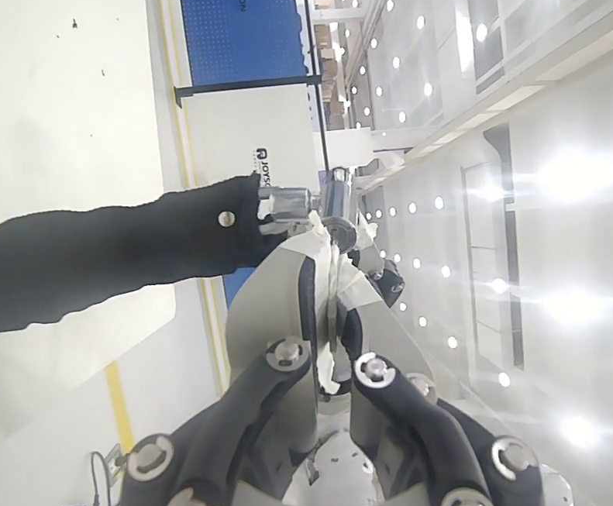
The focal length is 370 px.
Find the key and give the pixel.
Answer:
(341,205)

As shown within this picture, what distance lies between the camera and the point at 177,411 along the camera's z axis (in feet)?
7.299

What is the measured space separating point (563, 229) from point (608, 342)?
1.425 m

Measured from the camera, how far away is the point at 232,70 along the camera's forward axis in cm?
300.4

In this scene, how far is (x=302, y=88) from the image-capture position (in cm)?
300.0

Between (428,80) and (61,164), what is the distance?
6786mm

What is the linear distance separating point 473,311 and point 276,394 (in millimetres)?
6539

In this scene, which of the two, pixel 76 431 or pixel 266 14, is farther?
pixel 266 14

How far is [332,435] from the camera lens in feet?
1.057

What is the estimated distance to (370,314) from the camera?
4.23 inches

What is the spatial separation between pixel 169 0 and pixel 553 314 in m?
5.297

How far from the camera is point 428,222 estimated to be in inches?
272.01

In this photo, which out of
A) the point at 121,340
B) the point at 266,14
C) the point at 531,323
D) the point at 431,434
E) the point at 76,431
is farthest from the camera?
the point at 531,323

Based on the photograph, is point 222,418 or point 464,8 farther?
point 464,8

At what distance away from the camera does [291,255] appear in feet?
0.370

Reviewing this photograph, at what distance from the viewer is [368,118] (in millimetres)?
6833

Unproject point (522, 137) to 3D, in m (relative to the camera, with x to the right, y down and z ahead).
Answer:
(2.963, -1.594, 4.906)

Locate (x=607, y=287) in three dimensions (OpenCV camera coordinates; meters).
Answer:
(3.364, 0.380, 3.808)
